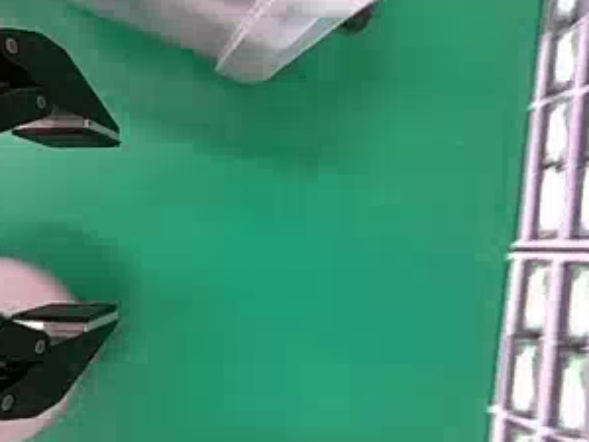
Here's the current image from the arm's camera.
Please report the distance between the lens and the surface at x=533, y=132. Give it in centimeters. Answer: approx. 46.6 centimeters
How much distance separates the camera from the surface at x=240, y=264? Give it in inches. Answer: approx. 12.7 inches
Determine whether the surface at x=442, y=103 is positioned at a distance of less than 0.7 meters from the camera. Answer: yes
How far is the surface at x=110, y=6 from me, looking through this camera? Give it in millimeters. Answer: approx. 270 millimeters
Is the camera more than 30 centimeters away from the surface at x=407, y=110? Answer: yes
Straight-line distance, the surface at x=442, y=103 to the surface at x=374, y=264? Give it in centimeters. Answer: approx. 18.0 centimeters
